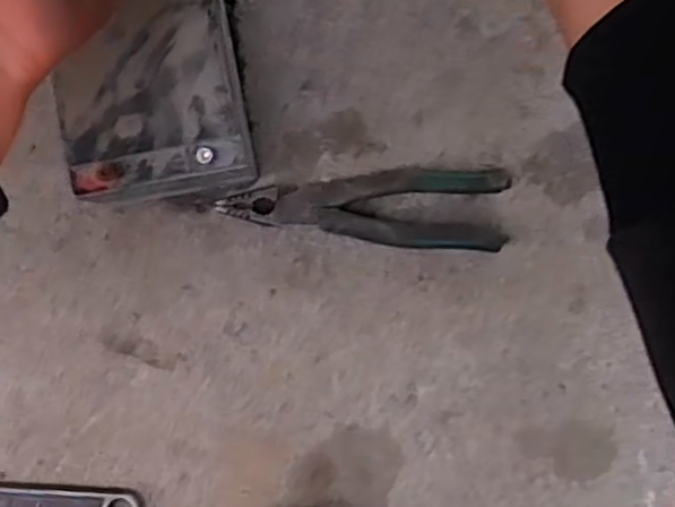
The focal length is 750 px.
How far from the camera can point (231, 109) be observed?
0.405 metres

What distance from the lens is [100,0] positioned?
27.8 cm

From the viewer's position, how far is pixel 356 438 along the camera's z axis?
0.504 m

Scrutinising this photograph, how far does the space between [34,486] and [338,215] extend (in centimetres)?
27.0

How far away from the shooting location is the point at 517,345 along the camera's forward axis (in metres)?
0.513

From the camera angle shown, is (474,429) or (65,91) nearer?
(65,91)

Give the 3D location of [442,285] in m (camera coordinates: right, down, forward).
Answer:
(0.070, 0.022, 0.505)

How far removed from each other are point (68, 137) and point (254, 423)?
8.80 inches

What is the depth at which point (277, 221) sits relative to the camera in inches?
19.20

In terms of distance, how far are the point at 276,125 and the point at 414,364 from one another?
187mm

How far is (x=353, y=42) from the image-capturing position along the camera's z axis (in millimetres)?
506

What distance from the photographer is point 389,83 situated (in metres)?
0.507

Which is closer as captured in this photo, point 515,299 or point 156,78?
point 156,78

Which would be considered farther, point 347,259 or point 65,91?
point 347,259

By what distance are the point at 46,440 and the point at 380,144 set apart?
298mm

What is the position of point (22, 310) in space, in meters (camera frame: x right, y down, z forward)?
(-0.211, 0.038, 0.491)

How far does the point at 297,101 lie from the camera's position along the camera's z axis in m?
0.504

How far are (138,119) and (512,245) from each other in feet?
0.840

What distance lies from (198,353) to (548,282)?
9.47 inches

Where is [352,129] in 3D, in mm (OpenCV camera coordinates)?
(10, -84, 506)

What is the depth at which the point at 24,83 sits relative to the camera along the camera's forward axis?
0.260m
